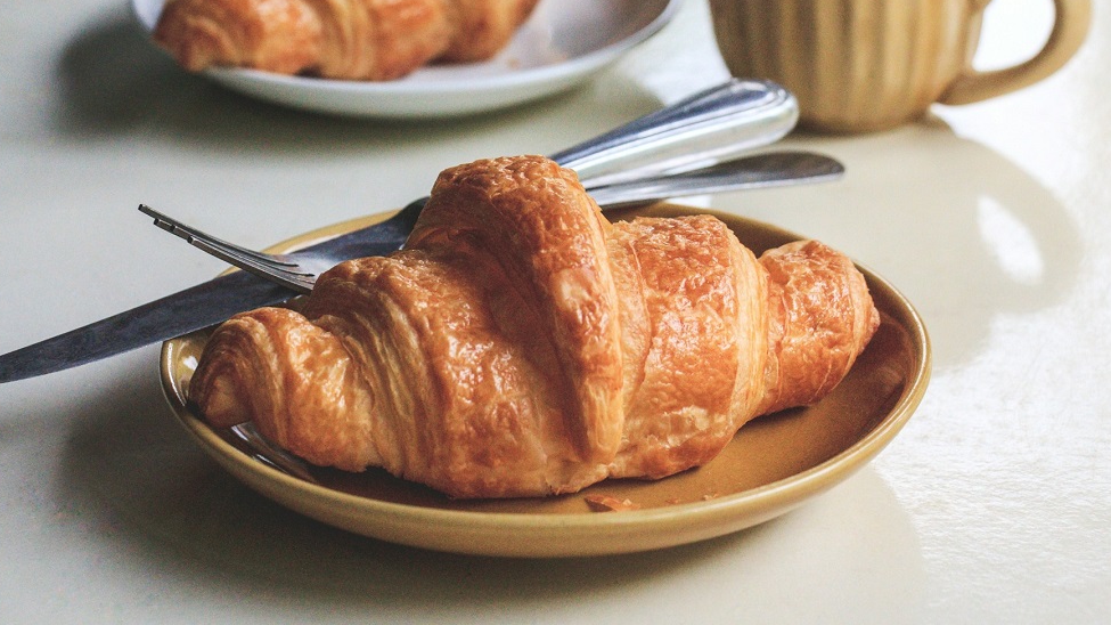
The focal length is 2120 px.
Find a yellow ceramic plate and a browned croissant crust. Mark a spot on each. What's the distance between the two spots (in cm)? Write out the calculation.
Yellow ceramic plate: at (653, 506), depth ≈ 43.6 cm
Browned croissant crust: at (540, 345), depth ≈ 43.2 cm
Gap across the image ≈ 4.1 cm
Depth gap = 43.6 - 43.2 = 0.4 cm
Total distance = sqrt(gap across the image^2 + depth gap^2) = sqrt(4.1^2 + 0.4^2) = 4.1 cm
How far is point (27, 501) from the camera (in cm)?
46.8
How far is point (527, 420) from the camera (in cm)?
42.9
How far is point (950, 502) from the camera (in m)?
0.47
